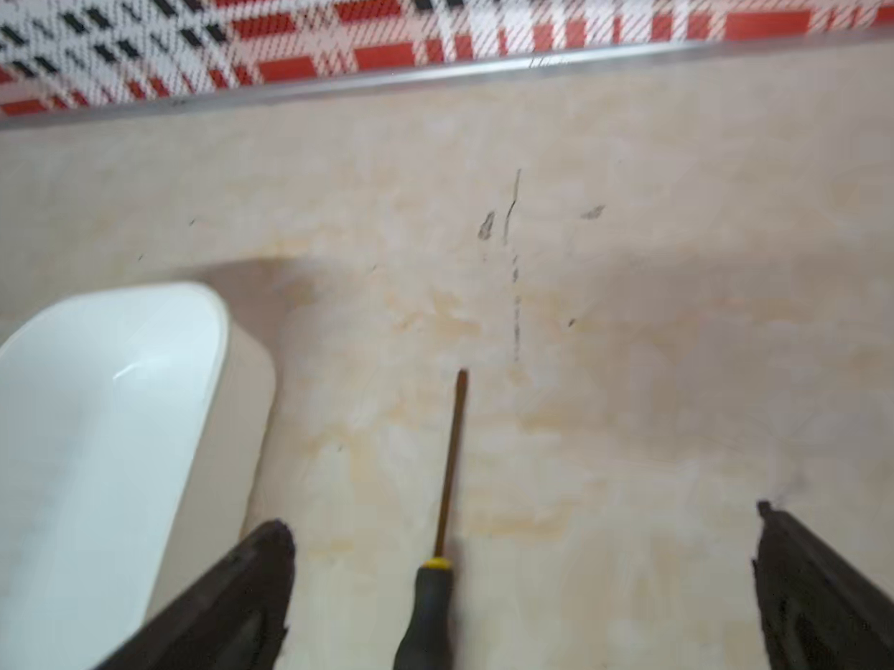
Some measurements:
With the gripper at the image centre, which of its sides is less likely to bump the bin at (72, 429), right or left?
Right.
To tow the bin at (72, 429) toward the nearer side edge of the picture, do you pull it left?
Yes.
In a left-right flipped copy of this image, is the screwdriver at (422, 638) to the left or right of the gripper?
Right.
